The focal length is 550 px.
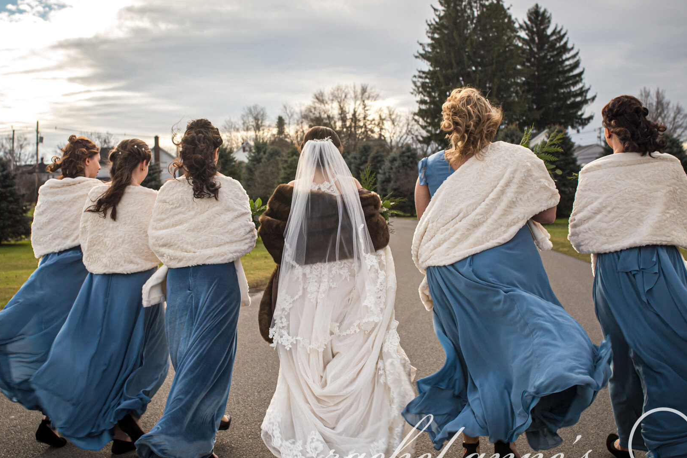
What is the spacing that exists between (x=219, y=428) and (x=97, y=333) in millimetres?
1192

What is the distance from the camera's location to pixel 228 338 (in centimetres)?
392

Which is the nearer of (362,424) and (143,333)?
(362,424)

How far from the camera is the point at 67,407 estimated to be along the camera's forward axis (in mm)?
3904

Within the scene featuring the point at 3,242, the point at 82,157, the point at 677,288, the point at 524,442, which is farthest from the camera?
the point at 3,242

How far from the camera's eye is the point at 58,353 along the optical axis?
407cm

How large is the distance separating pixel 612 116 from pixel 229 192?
8.86 ft

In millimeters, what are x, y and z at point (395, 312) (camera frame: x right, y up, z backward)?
(840, -1337, -8843)

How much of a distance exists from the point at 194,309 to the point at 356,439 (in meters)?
1.45

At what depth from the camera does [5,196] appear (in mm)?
26289

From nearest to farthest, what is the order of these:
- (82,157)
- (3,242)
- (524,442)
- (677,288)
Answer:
(677,288) < (524,442) < (82,157) < (3,242)

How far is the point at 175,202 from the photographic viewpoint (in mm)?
4029

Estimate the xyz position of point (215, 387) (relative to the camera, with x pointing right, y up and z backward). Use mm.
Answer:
(-879, -1087, -3783)

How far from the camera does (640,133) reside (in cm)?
359

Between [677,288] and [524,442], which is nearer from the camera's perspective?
[677,288]

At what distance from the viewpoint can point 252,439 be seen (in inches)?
163

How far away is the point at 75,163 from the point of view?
486 centimetres

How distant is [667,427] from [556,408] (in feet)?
2.48

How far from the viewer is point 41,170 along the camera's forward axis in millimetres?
62331

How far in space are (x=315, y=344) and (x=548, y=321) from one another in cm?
152

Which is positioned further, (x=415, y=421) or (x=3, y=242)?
(x=3, y=242)

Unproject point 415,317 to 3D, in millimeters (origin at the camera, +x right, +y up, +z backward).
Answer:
(1086, -1334, -8306)

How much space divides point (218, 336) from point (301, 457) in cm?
102
